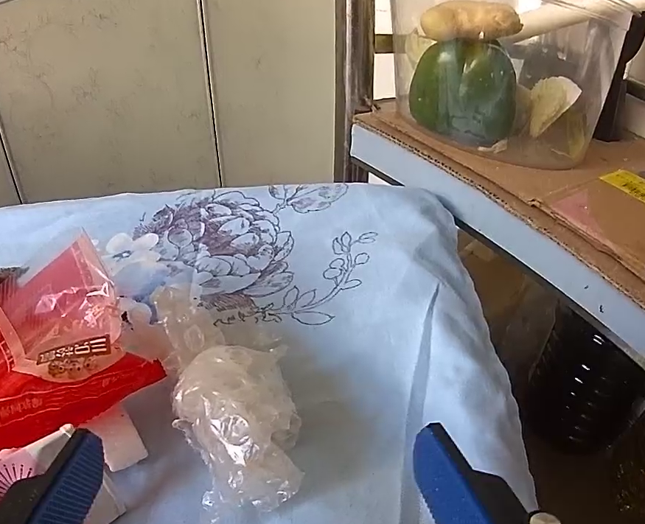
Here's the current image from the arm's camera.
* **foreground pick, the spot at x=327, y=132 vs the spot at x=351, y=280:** the spot at x=351, y=280
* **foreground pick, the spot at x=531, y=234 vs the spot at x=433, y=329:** the spot at x=433, y=329
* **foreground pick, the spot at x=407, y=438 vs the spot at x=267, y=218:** the spot at x=407, y=438
